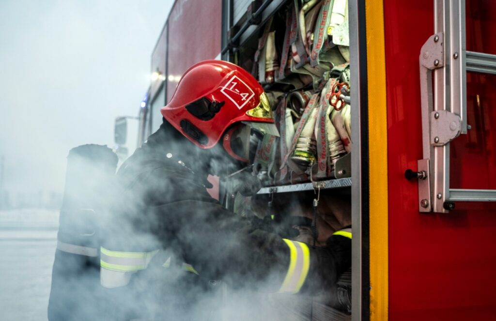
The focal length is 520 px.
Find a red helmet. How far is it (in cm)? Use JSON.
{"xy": [218, 103], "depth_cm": 138.1}
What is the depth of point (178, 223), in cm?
113.8
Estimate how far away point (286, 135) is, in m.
1.698
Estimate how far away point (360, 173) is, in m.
1.012
